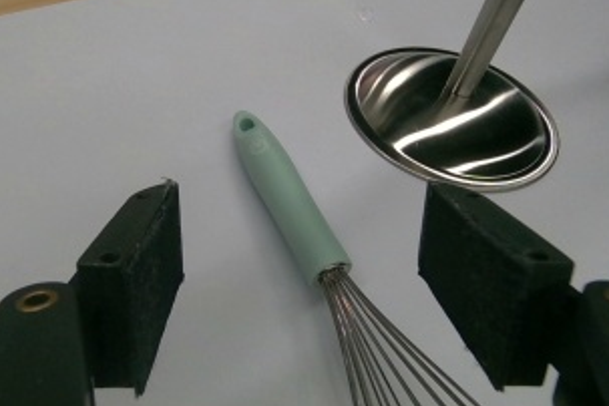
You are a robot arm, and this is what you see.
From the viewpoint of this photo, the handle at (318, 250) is 20.0 centimetres away.
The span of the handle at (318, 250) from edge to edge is 2.2 centimetres.
